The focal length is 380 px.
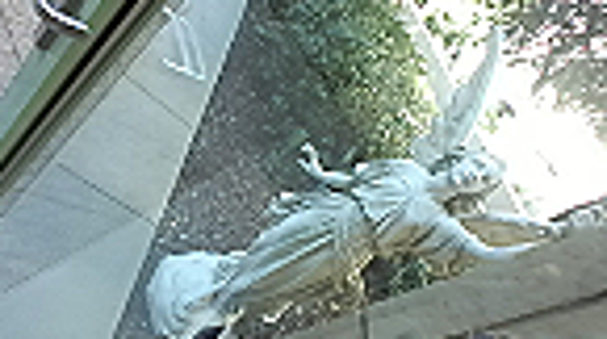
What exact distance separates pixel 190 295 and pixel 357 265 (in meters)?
0.545

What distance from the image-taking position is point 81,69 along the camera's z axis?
2.119ft

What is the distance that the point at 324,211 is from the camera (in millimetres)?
1049

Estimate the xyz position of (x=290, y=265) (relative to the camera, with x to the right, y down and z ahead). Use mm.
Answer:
(-36, 275, 1083)

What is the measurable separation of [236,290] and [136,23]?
0.826 meters

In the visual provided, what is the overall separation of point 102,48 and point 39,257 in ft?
3.016

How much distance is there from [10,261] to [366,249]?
1087 mm

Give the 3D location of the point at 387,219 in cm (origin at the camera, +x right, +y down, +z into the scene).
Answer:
(22.3, 13.4, 101.5)

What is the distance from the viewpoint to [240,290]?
1140mm

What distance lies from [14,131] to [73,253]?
0.593 metres

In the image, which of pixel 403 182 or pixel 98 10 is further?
pixel 403 182

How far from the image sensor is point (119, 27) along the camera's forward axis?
1.864 feet

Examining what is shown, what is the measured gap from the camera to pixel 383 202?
1.020 m

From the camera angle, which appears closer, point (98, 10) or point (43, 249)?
point (98, 10)

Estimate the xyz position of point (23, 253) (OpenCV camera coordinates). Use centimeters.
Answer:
(-86.6, 25.9, 116.3)

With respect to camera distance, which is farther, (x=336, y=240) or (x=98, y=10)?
(x=336, y=240)

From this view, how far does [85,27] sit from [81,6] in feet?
0.102

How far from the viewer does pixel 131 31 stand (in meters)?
0.588

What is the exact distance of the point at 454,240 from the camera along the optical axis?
3.220 ft

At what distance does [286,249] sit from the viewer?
42.88 inches

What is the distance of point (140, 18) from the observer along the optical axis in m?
0.563
